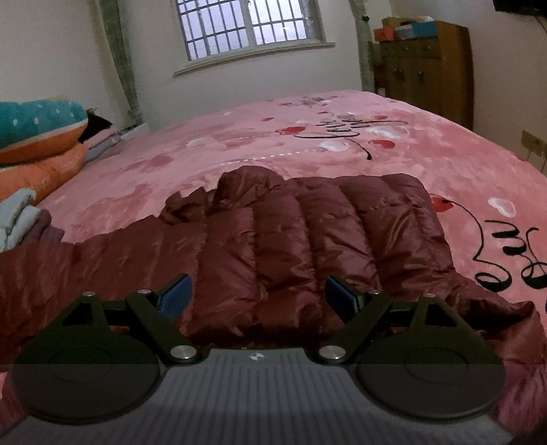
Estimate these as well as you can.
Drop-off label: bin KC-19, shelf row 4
the brown wooden cabinet at pixel (424, 68) further than 800 millimeters from cam
yes
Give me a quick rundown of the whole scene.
A dark maroon quilted puffer garment lies across a bed with a pinkish-red sheet patterned in black swirls. Pillows and folded fabric sit at the left edge, with a barred window and brown wooden furniture in the background. The two black gripper fingers are at the bottom of the frame.
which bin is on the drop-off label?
The drop-off label says bin KC-19.
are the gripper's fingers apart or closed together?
The gripper's fingers are apart.
Say the depth of the dark maroon quilted puffer jacket at pixel (307, 246). In millimeters, please. Roughly is fine. Number only.
199
